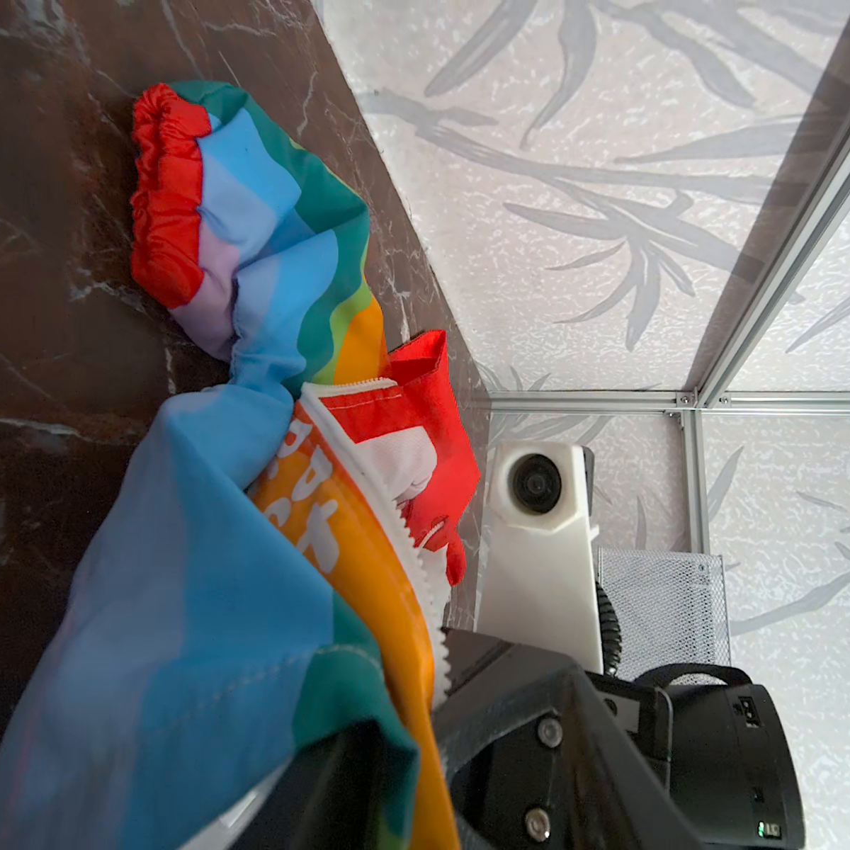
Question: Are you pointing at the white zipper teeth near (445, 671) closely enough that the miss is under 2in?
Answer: Yes

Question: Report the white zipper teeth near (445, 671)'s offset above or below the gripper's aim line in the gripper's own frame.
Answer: 1.0in down

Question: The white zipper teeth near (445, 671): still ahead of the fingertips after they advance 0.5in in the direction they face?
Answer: Yes

